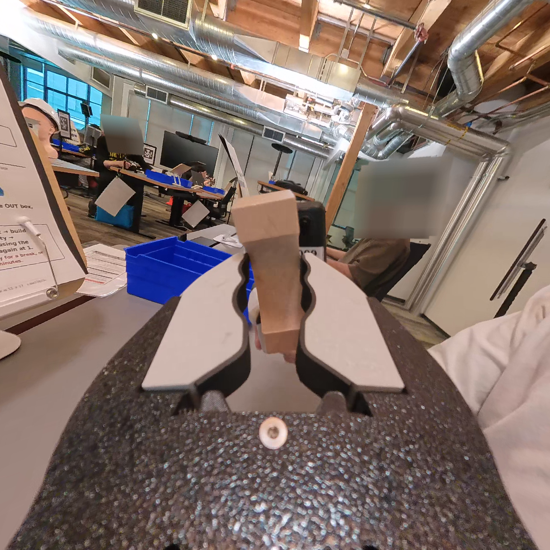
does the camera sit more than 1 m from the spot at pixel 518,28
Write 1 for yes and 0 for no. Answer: 1
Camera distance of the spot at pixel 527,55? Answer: The depth is 2.30 m.
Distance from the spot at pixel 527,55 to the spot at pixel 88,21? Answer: Estimated: 6.99 m.
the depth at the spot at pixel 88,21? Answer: I'd estimate 4.43 m.
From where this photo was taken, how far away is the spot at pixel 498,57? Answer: Close to 2.65 m.
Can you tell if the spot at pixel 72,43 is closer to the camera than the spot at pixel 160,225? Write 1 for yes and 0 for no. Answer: 0
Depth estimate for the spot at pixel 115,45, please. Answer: It's about 4.57 m away.
